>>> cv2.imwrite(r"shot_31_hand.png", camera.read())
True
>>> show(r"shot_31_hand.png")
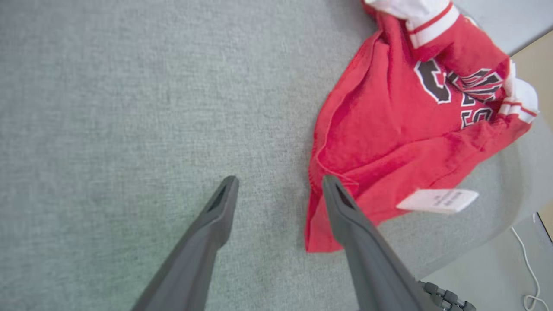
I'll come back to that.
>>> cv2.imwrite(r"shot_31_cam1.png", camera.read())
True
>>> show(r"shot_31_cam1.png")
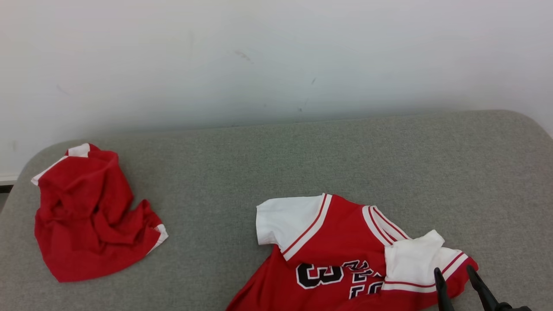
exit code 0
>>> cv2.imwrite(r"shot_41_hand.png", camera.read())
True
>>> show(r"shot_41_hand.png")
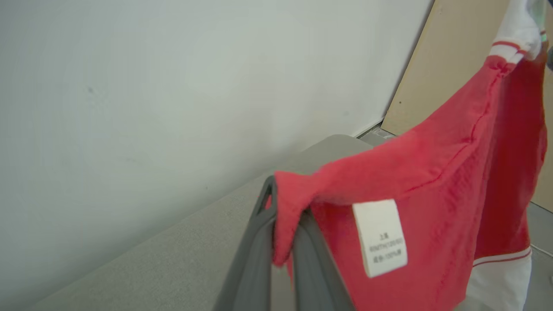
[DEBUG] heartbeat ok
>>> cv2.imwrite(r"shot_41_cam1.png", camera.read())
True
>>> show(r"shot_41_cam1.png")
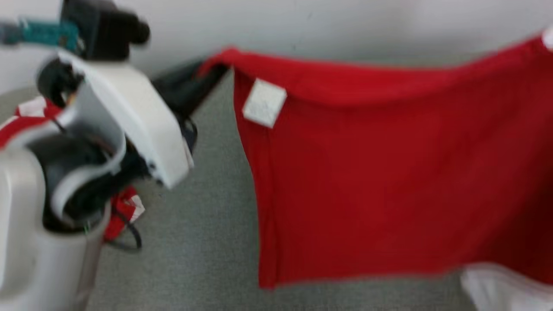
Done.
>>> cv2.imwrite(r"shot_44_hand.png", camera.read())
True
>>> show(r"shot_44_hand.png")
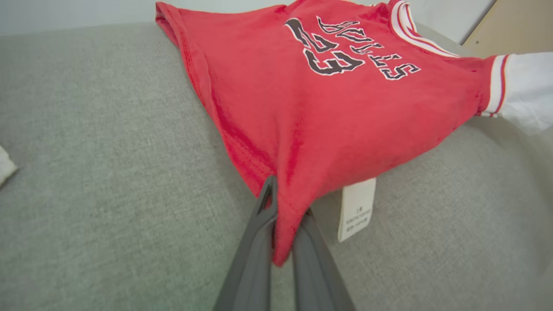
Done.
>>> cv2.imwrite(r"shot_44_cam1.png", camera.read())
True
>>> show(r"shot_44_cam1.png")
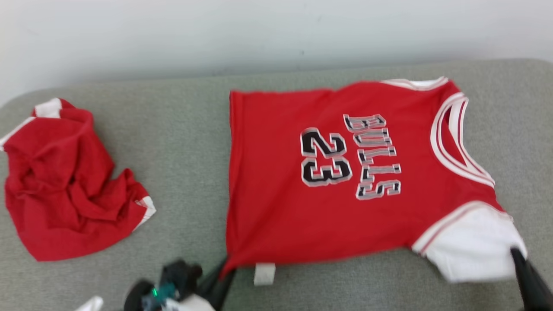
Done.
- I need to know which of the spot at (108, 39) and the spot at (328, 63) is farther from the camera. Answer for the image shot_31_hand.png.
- the spot at (328, 63)
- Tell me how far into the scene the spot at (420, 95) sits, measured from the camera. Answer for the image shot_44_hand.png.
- approximately 202 mm
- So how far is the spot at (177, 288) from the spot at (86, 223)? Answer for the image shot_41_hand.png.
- approximately 266 mm
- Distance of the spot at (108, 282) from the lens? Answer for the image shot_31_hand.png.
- approximately 85 mm
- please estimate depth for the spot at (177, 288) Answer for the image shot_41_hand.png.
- approximately 324 mm
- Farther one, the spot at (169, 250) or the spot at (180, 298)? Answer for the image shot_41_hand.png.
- the spot at (169, 250)
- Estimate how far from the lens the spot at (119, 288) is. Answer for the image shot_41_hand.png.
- approximately 318 mm
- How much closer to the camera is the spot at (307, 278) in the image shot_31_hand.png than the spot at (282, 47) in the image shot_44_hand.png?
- 95 mm
